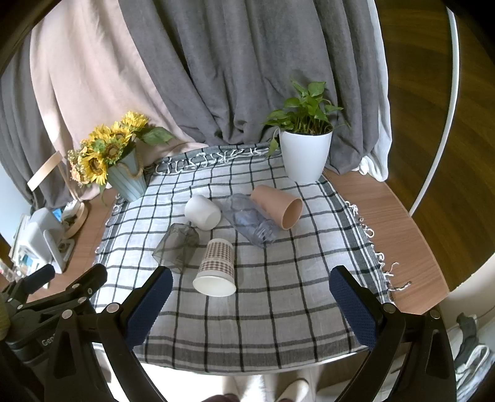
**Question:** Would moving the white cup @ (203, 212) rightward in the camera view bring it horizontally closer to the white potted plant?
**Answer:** yes

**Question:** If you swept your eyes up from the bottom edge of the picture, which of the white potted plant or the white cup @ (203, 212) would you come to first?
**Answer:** the white cup

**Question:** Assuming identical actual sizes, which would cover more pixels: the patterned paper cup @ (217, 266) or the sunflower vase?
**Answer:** the patterned paper cup

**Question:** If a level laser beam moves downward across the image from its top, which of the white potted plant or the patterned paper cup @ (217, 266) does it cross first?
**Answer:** the white potted plant

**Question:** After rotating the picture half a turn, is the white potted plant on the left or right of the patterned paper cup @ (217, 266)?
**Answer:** left

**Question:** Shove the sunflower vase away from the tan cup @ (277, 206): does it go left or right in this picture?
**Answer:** left

